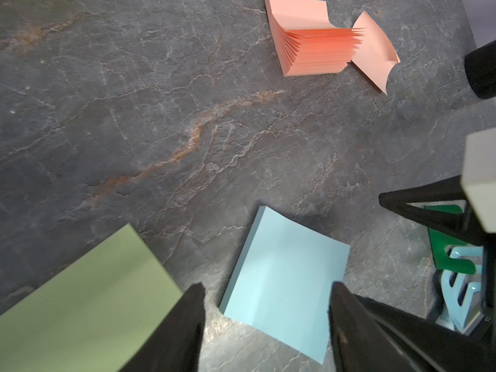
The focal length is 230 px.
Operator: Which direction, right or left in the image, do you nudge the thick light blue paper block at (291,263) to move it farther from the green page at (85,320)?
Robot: right
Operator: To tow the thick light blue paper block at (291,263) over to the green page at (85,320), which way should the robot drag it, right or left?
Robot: left
